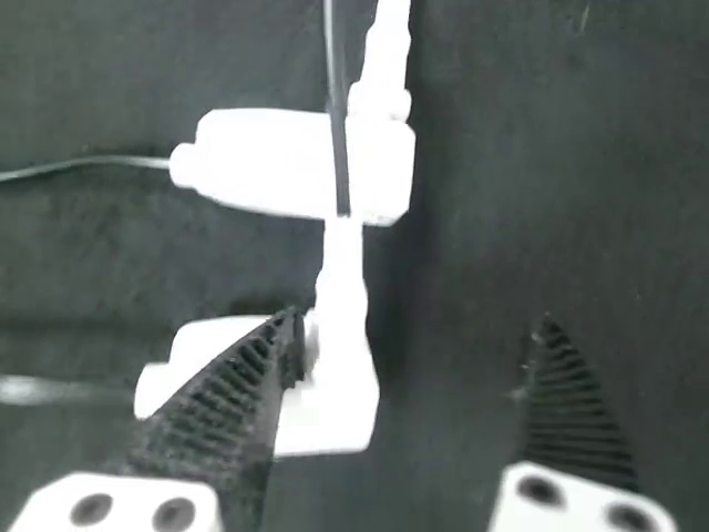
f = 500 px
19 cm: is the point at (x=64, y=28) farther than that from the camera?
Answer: No
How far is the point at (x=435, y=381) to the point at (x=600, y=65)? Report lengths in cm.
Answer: About 9.7 cm
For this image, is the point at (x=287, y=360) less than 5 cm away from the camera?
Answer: No
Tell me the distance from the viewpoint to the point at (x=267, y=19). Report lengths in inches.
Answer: About 5.3 in
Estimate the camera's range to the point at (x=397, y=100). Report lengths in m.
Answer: About 0.115 m
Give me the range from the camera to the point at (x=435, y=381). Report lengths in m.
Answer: About 0.143 m
